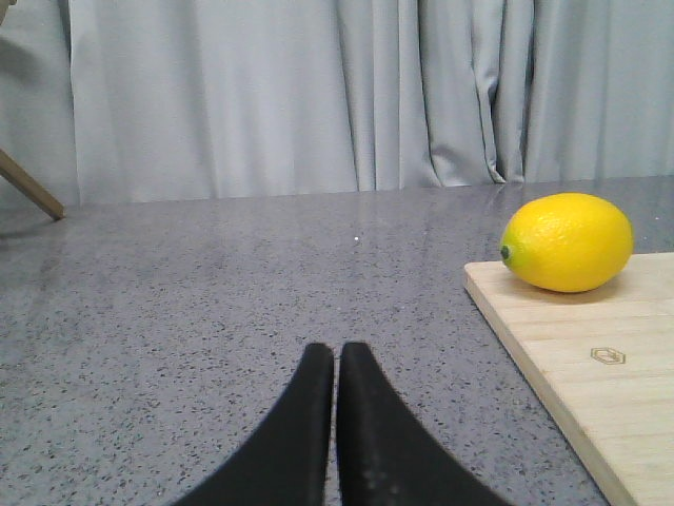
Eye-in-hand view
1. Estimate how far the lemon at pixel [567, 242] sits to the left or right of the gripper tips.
141 mm right
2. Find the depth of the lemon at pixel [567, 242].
314 mm
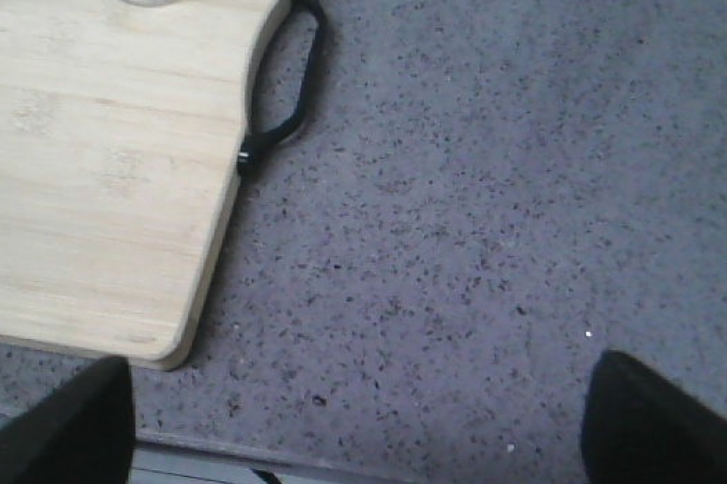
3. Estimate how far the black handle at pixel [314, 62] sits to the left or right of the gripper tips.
22 mm left
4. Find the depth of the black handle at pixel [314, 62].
295 mm
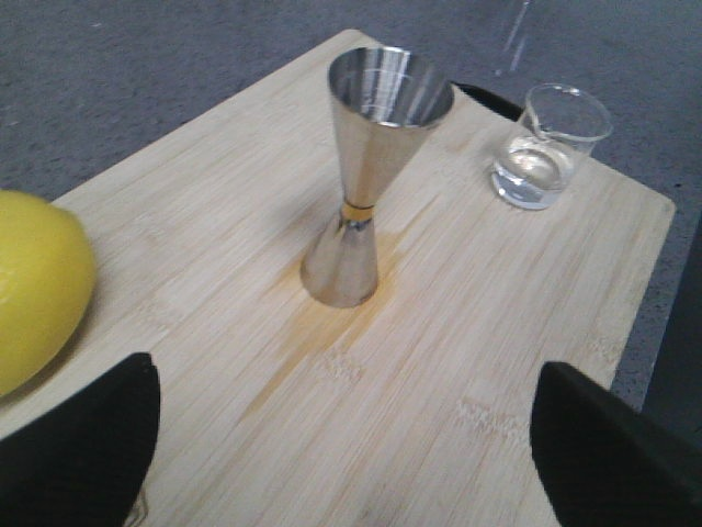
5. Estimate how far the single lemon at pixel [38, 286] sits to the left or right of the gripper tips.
106 mm left
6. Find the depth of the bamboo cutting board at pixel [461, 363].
257 mm
